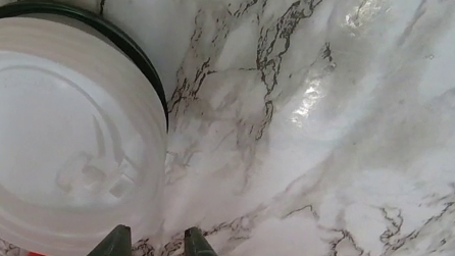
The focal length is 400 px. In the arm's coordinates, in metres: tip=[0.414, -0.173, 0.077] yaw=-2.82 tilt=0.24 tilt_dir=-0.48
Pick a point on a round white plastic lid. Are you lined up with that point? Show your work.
Round white plastic lid: pixel (43, 137)
Going straight down, the gripper lands at: (181, 144)
Error right in the picture ≈ -0.047 m
Error up in the picture ≈ 0.025 m
Picture right, in the arm's axes = (cos(yaw), sin(yaw)) = (cos(-2.82), sin(-2.82)) = (-0.949, -0.316)
Picture up, in the arm's axes = (-sin(yaw), cos(yaw)) = (0.316, -0.949)
Move = error right · picture right + error up · picture up = -0.047 · (-0.949, -0.316) + 0.025 · (0.316, -0.949) = (0.053, -0.009) m
Target = tip + move = (0.414, -0.173) + (0.053, -0.009) = (0.467, -0.182) m
Distance to move = √(0.053² + (-0.009)²) = 0.054 m
Lined up (within 0.02 m)? 0.054 ≥ 0.02, so no
